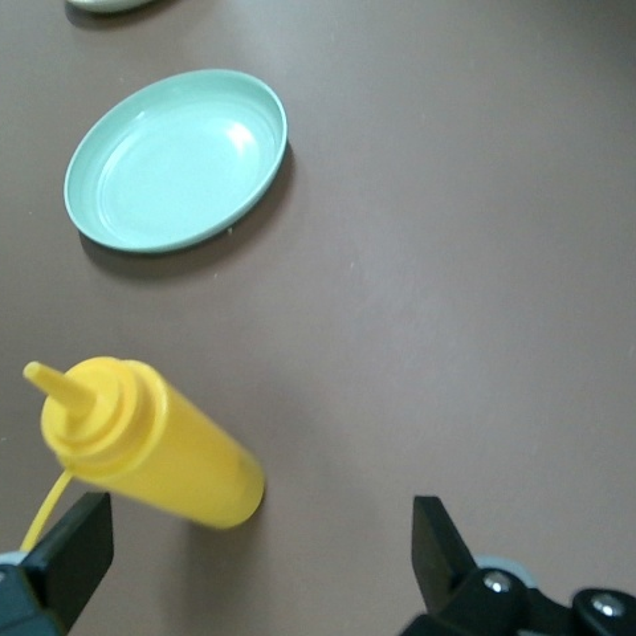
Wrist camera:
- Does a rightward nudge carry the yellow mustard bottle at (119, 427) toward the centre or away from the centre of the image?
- toward the centre
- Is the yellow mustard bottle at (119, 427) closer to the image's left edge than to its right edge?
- yes
